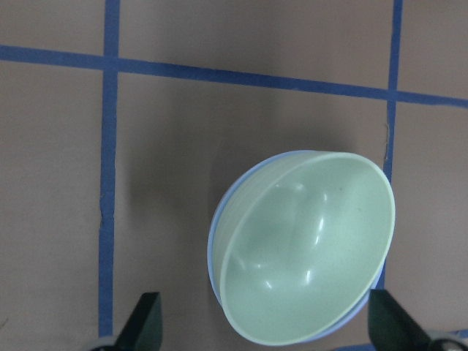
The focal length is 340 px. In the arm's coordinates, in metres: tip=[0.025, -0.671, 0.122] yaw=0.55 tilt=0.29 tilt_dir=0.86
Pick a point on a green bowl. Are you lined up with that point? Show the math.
Green bowl: pixel (301, 233)
Going straight down, the gripper lands at: (214, 245)
Gap right in the picture: about 0.071 m
Gap up in the picture: about 0.007 m
Picture right, in the arm's axes = (cos(yaw), sin(yaw)) = (cos(0.55), sin(0.55)) = (0.853, 0.523)
Picture up, in the arm's axes = (-sin(yaw), cos(yaw)) = (-0.523, 0.853)
Move = gap right * picture right + gap up * picture up = 0.071 * (0.853, 0.523) + 0.007 * (-0.523, 0.853) = (0.057, 0.043) m
Goal = tip + move = (0.025, -0.671) + (0.057, 0.043) = (0.082, -0.628) m
Distance to move = sqrt(0.057^2 + 0.043^2) = 0.071 m
Lined up (within 0.02 m)? 0.071 >= 0.02, so no
